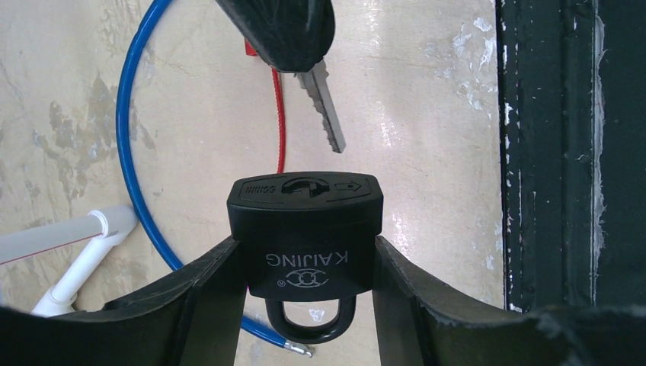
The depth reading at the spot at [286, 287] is 0.128m.
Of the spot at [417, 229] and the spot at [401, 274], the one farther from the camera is the spot at [417, 229].
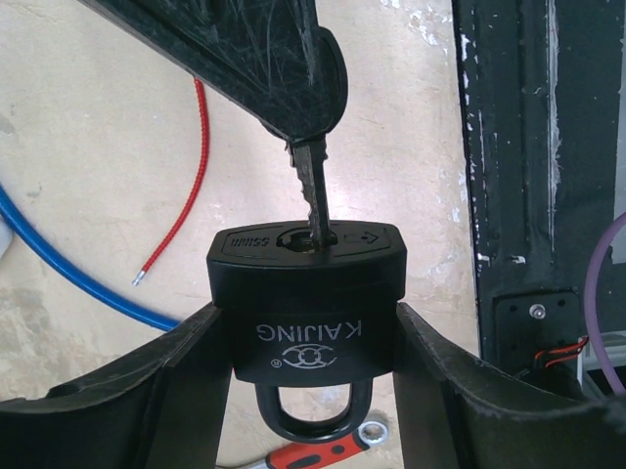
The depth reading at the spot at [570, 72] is 0.293m.
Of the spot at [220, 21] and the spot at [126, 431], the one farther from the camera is the spot at [220, 21].
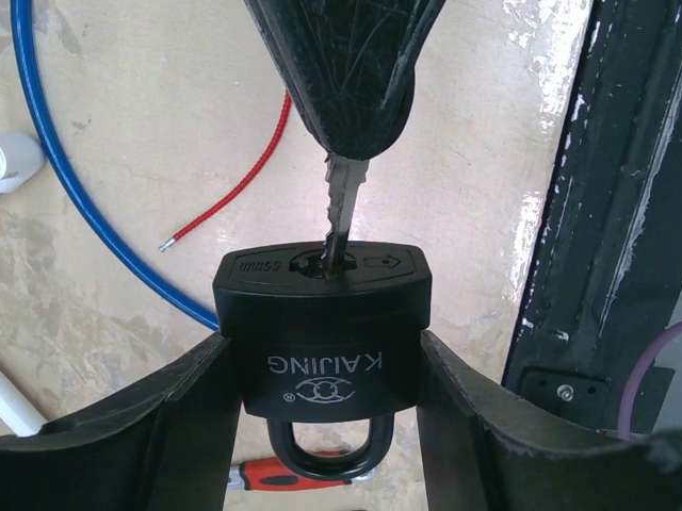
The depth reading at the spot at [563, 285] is 0.352m.
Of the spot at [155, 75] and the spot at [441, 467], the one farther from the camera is the spot at [155, 75].
